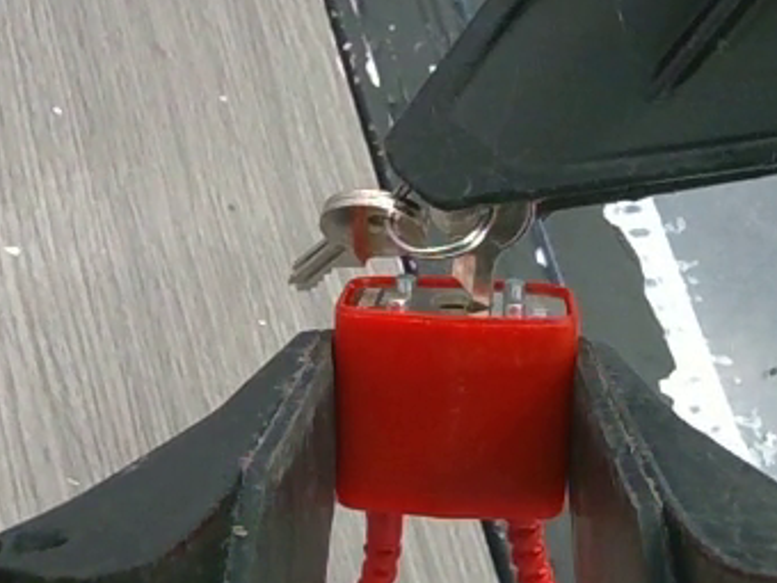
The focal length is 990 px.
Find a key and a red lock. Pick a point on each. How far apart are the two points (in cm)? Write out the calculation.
Key: pixel (359, 211), depth ~ 14.2 cm
Red lock: pixel (453, 376), depth ~ 13.2 cm
Gap in the image plane ~ 2.6 cm
Depth gap = 14.2 - 13.2 = 1.0 cm
Straight-line distance = sqrt(gap in the image plane**2 + depth gap**2) = sqrt(2.6**2 + 1.0**2) = 2.8 cm
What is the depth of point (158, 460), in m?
0.10
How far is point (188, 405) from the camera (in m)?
0.30
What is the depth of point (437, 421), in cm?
13.4
